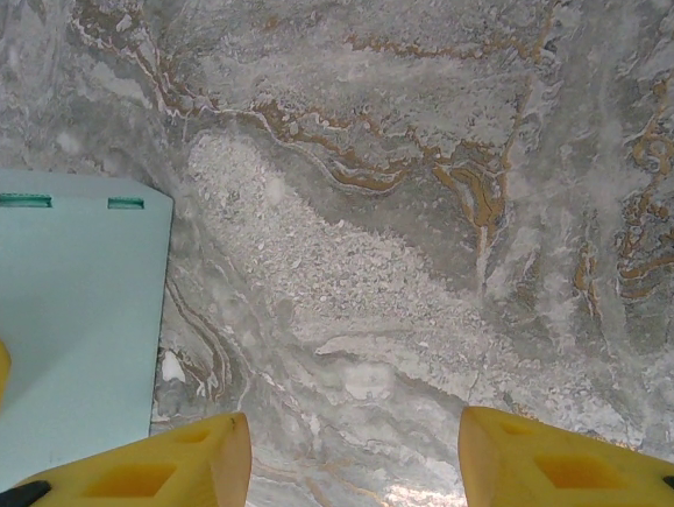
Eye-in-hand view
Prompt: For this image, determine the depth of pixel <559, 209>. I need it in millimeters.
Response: The camera is 138 mm from pixel <559, 209>.

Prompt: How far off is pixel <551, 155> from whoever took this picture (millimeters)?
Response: Maybe 139 mm.

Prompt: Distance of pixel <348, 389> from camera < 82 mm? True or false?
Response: False

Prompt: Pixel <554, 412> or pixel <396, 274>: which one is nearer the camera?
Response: The closer one is pixel <554, 412>.

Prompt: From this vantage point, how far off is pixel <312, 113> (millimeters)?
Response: About 193 mm.

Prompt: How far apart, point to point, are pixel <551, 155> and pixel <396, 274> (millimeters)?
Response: That's roughly 67 mm.

